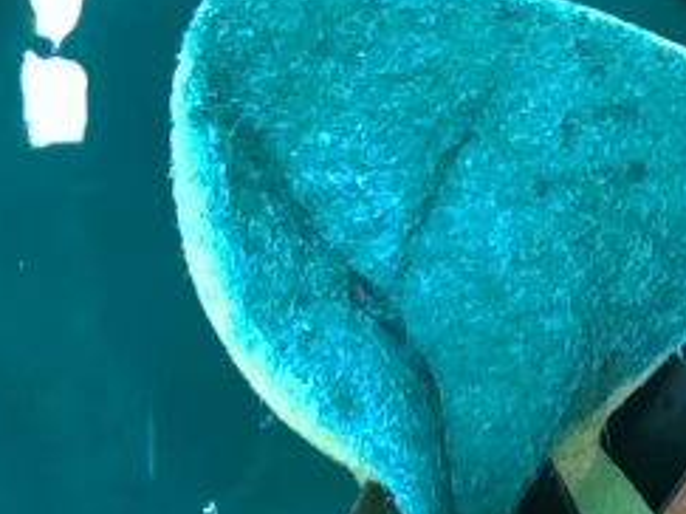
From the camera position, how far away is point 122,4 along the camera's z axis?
0.661 ft

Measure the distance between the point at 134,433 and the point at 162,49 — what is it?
81 millimetres

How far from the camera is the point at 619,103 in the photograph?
9.5cm

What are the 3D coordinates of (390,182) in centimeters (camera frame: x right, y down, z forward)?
(0.5, -0.8, 9.3)

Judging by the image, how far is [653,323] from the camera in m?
0.09

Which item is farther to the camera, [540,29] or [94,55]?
[94,55]

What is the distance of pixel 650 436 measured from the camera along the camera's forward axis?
18.3 centimetres

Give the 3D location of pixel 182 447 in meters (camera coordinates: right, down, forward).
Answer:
(-0.033, 0.039, 0.202)

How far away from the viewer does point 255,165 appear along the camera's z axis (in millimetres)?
94

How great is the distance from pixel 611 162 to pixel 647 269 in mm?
12

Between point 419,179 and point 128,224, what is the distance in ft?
0.39

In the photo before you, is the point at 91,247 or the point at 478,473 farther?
the point at 91,247

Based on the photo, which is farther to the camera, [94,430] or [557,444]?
[94,430]

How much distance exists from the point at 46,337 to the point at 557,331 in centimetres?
13.9

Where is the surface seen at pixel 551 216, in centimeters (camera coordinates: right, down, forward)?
(2.1, -0.4, 9.1)

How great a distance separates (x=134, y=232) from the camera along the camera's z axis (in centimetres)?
20.1

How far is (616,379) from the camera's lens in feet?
0.29

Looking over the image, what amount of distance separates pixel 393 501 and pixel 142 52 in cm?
14.5

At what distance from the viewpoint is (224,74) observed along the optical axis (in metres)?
0.10

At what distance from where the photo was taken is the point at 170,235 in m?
0.20
